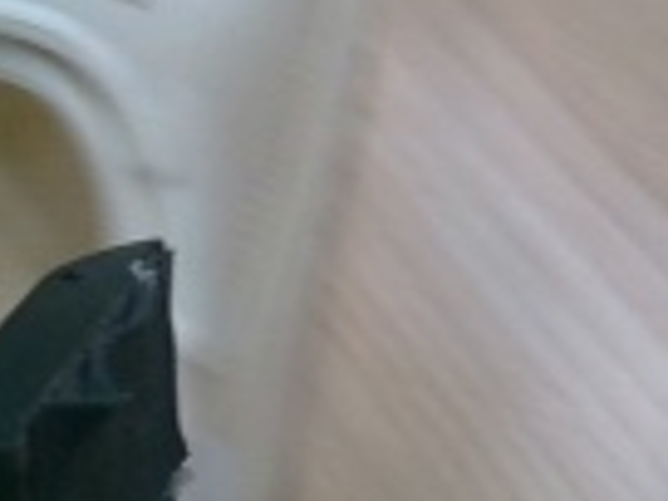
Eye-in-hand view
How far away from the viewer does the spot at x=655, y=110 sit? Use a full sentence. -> The spot at x=655, y=110 sits 24.0 cm from the camera.
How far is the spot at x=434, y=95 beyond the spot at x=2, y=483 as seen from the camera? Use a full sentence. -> The difference in camera distance, the spot at x=434, y=95 minus the spot at x=2, y=483, is 18.1 cm.
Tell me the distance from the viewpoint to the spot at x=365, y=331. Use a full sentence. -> Along the camera's viewing axis, the spot at x=365, y=331 is 23.1 cm out.
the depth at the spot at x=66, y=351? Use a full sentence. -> Along the camera's viewing axis, the spot at x=66, y=351 is 8.1 cm out.
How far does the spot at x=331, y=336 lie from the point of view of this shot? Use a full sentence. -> Along the camera's viewing axis, the spot at x=331, y=336 is 23.1 cm out.
